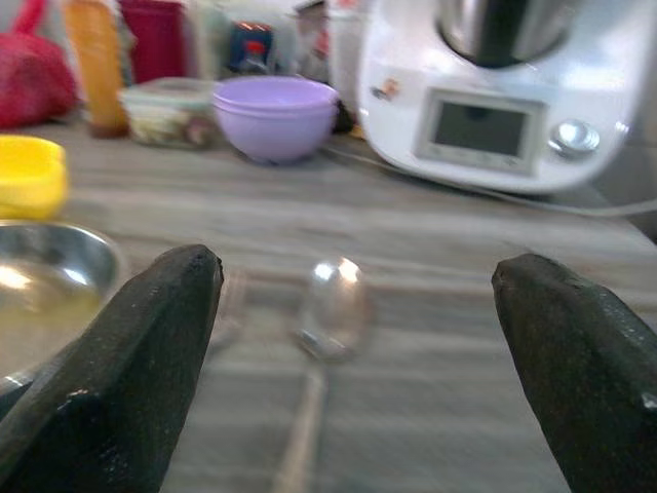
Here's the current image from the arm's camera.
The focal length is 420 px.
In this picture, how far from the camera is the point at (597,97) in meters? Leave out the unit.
0.408
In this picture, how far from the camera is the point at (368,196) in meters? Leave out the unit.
0.415
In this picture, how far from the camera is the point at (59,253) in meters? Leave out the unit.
0.246
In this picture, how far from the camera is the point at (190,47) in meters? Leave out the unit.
0.692
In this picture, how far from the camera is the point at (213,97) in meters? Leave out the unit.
0.459
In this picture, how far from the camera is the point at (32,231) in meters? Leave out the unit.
0.250
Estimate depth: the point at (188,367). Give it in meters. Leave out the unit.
0.080
